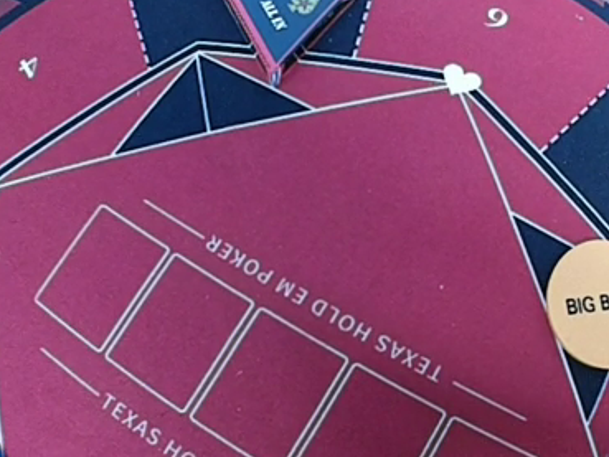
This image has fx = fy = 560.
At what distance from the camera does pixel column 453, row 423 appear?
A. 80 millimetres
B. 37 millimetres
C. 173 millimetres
C. 173 millimetres
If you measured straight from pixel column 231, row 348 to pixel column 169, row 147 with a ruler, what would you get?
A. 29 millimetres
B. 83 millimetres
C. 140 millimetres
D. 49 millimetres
B. 83 millimetres
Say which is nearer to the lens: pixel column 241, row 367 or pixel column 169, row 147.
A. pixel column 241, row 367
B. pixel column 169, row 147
A. pixel column 241, row 367
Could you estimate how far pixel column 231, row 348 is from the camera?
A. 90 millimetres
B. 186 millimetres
B. 186 millimetres
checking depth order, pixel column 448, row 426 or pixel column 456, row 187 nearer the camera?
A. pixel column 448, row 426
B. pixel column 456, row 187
A. pixel column 448, row 426
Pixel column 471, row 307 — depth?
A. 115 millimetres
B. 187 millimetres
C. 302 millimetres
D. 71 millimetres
B. 187 millimetres
